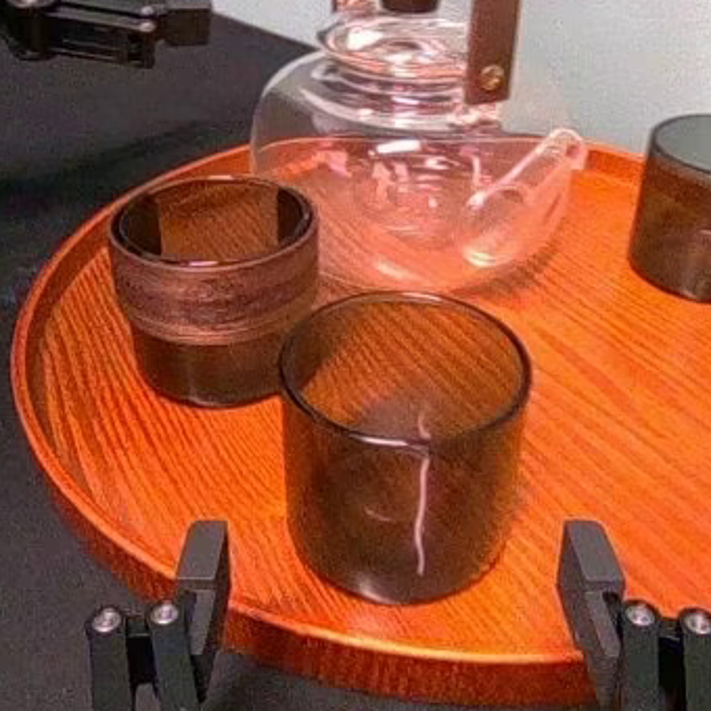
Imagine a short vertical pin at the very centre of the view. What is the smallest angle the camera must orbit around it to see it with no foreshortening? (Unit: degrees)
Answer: Approximately 37°
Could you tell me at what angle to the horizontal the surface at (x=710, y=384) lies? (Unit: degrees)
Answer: Approximately 0°
